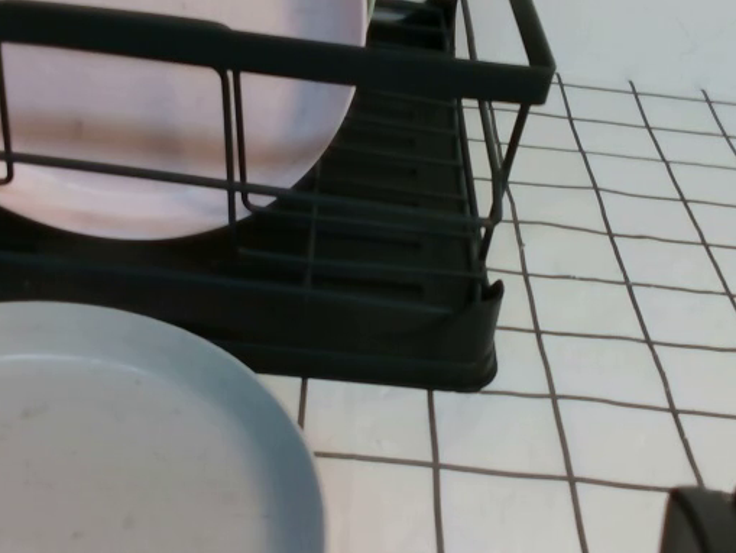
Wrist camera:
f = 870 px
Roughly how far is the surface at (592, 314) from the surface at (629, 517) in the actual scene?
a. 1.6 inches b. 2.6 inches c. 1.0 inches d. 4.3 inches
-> d.
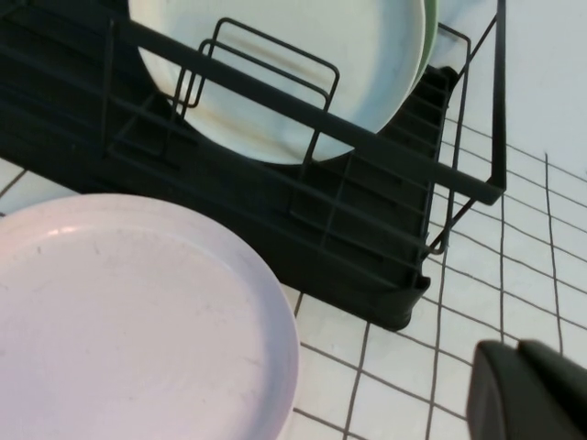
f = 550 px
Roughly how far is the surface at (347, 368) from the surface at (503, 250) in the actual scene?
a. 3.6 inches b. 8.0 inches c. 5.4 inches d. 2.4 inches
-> b.
